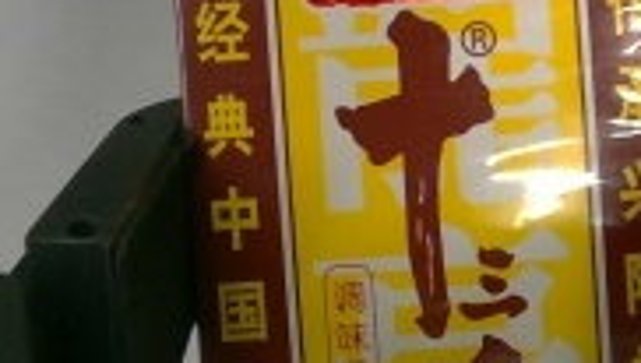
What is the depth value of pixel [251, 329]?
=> 8.1 cm.
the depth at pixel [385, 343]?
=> 8.0 cm.
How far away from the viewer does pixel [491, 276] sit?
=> 7.9 cm.
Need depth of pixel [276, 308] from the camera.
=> 8.0 cm.
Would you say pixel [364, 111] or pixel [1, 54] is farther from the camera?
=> Pixel [1, 54].
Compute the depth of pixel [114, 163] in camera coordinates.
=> 7.6 cm.
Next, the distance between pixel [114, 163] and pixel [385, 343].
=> 3.3 cm.
